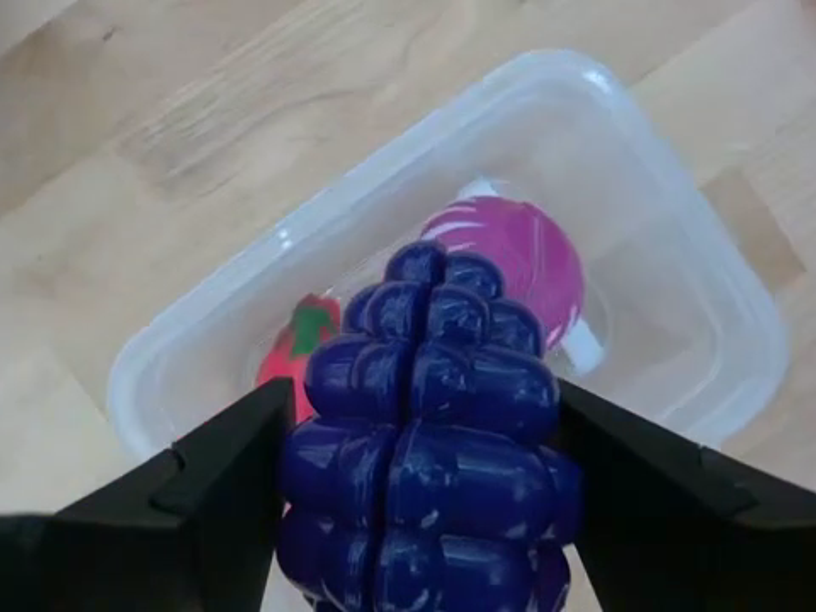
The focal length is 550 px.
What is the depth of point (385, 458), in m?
0.07
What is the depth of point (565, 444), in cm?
9.2
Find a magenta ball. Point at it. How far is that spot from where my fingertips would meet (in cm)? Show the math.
Where the fingertips would meet: pixel (422, 406), depth ≈ 11.0 cm
Magenta ball: pixel (490, 226), depth ≈ 15.9 cm
Forward = object depth - fingertip depth = 15.9 - 11.0 = 4.9 cm
Right of the fingertips ≈ 2.4 cm
Down from the fingertips ≈ -4.3 cm
Distance = √(forward² + right² + down²) = √(4.9² + 2.4² + (-4.3)²) = 6.9 cm
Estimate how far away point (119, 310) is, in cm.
20.4
